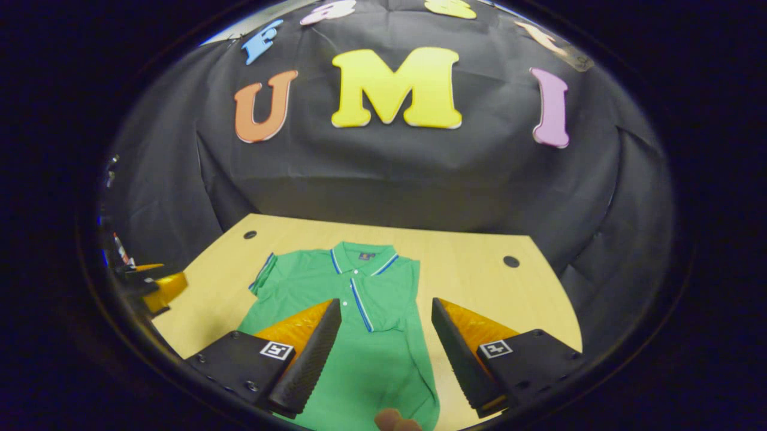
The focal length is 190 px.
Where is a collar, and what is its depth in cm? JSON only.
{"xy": [371, 267], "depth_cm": 45.9}
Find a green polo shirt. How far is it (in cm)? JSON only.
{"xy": [291, 288], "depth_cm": 37.1}
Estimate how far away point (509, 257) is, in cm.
47.4
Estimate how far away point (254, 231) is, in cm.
57.4
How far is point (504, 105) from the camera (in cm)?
34.7
